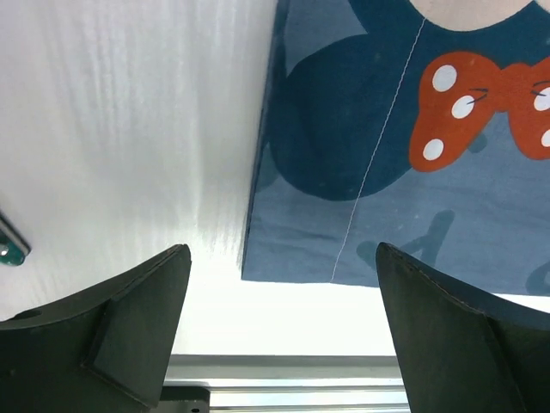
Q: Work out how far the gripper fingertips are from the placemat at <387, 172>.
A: ~59 mm.
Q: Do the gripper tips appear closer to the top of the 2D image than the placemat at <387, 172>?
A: No.
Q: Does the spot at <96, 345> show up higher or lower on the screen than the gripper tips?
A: Lower.
